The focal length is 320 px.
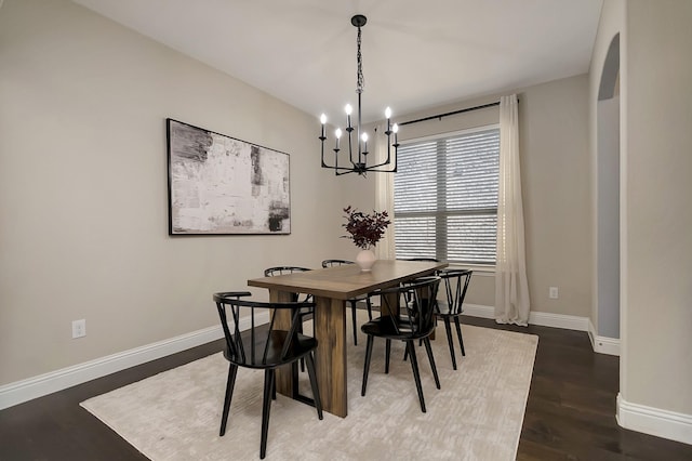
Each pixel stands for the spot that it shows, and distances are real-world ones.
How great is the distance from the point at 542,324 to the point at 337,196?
3.18 metres

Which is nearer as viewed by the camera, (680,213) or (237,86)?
(680,213)

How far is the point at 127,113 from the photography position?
2562 millimetres

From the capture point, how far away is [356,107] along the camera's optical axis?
421 cm

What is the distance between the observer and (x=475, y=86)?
11.8 ft

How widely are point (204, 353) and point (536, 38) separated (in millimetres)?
4021

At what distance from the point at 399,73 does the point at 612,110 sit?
6.32 feet

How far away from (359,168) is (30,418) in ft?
8.68

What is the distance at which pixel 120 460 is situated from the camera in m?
1.50

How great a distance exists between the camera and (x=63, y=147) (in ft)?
7.30

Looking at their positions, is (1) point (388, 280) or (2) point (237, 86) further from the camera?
(2) point (237, 86)

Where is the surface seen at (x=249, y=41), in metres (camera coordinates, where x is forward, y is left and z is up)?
(2.75, 0.84, 1.64)

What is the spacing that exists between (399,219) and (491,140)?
1546mm

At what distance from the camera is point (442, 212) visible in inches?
166

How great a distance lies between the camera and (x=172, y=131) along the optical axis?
112 inches

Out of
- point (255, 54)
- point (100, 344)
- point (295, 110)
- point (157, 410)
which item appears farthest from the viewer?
point (295, 110)

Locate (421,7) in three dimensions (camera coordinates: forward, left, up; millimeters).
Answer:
(2314, -550, 1635)

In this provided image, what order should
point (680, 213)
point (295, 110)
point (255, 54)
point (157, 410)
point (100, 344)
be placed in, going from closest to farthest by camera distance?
point (680, 213) → point (157, 410) → point (100, 344) → point (255, 54) → point (295, 110)

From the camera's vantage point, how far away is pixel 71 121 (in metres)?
2.27

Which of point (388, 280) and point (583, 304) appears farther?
point (583, 304)

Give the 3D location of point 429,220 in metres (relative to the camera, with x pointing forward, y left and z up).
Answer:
(4.33, -1.15, 0.14)

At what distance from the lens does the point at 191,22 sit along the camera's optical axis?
8.17 feet

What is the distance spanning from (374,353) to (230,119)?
2.78 meters
